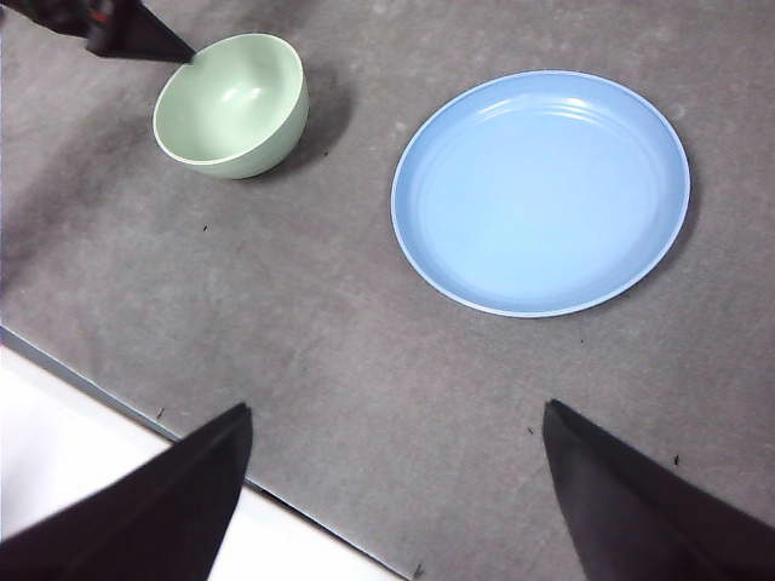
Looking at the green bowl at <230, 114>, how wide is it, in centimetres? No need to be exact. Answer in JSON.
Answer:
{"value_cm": 13}
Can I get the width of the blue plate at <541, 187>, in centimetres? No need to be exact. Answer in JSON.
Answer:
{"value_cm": 20}
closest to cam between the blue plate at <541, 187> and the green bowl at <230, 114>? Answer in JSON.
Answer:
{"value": "blue plate"}
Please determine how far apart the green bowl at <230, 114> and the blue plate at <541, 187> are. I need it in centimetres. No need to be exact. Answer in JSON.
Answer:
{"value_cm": 29}
